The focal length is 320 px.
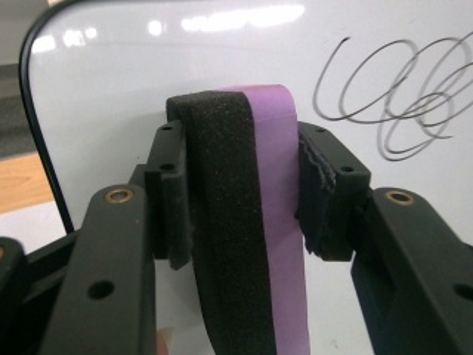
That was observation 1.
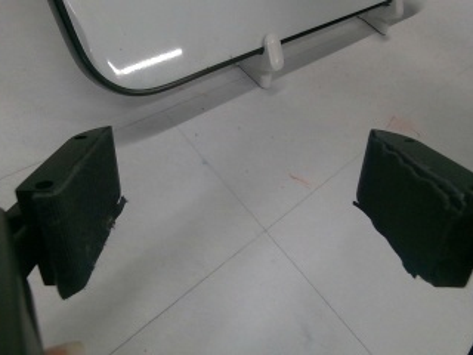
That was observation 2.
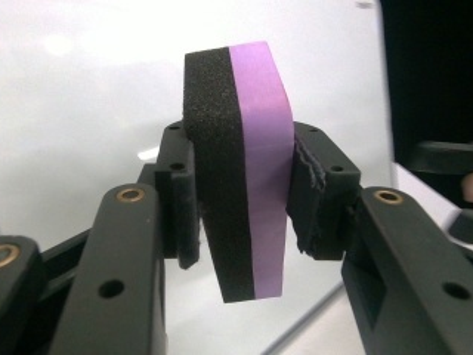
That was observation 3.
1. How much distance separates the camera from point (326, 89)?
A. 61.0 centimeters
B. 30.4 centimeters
B. 30.4 centimeters
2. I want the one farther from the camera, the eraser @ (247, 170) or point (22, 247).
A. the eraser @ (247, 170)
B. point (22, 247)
A. the eraser @ (247, 170)
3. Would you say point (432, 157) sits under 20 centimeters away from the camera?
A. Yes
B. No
B. No
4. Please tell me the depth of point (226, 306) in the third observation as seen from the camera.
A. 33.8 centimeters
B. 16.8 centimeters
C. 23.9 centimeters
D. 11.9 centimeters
C. 23.9 centimeters
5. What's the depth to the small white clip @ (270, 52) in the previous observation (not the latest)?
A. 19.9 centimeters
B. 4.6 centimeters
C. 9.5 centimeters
A. 19.9 centimeters
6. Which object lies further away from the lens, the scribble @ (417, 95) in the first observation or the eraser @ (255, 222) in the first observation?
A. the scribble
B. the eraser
A. the scribble
